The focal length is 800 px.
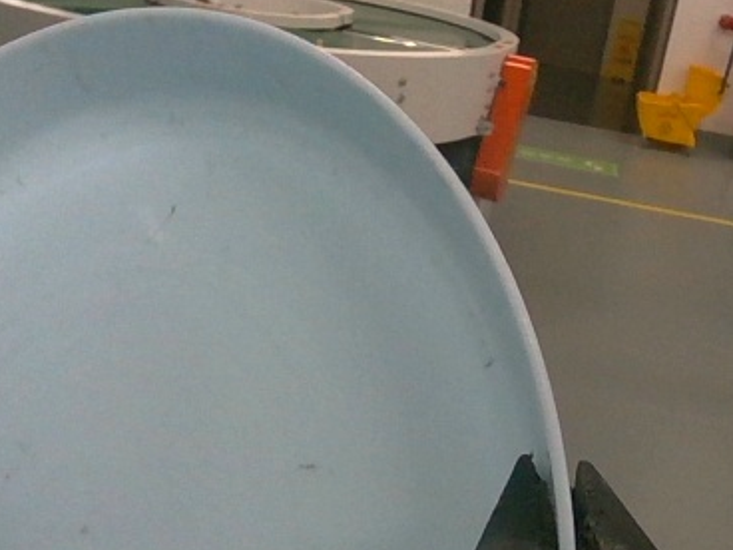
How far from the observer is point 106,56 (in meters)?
0.152

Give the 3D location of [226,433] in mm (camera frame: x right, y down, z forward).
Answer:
(-22, 25, 131)

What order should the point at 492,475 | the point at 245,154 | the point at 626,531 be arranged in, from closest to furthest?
the point at 626,531
the point at 492,475
the point at 245,154

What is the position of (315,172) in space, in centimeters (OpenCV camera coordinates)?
(-0.8, -1.6, 12.9)

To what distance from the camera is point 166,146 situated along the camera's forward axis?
150 millimetres

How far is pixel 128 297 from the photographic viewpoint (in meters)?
0.151

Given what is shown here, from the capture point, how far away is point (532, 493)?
0.280 feet

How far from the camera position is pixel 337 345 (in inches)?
4.99

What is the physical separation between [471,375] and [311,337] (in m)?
0.034

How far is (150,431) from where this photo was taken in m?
0.138

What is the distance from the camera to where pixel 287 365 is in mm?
131

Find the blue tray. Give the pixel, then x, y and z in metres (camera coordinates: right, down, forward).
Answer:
(170,407), at (-0.032, 0.022, 0.138)

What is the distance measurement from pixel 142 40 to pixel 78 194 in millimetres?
33

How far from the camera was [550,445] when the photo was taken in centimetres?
9.1

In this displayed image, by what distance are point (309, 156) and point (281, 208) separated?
0.40 inches

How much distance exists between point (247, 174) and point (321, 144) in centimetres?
1.7

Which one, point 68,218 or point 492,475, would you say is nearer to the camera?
point 492,475

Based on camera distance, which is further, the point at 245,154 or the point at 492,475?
the point at 245,154
